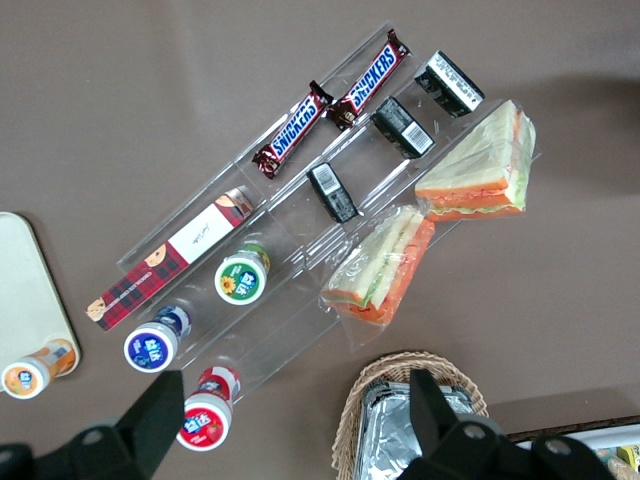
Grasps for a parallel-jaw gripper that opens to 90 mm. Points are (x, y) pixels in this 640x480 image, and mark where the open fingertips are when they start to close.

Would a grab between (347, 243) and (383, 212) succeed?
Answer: No

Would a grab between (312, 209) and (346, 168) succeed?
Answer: Yes

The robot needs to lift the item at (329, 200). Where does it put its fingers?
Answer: [[313, 203], [350, 181]]

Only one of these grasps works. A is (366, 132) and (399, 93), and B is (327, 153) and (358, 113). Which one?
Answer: A

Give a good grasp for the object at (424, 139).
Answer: [[384, 146], [415, 114]]

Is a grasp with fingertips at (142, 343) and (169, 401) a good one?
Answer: No

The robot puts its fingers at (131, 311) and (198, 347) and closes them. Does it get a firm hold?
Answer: Yes

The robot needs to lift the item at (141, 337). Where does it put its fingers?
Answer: [[134, 318], [183, 359]]

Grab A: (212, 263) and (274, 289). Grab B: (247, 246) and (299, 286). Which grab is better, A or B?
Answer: A

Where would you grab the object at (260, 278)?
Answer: [[217, 255], [271, 292]]

